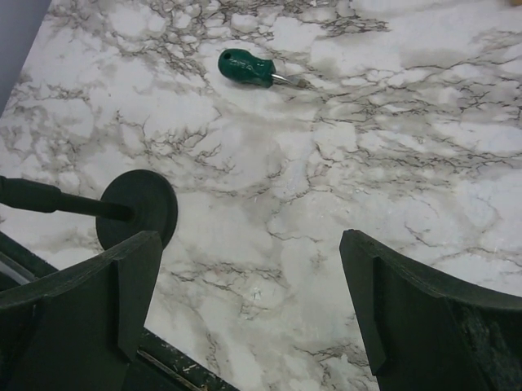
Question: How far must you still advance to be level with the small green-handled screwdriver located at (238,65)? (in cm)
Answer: Roughly 23.7 centimeters.

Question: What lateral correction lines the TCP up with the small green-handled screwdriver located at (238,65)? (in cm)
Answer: Left by 1.8 centimeters.

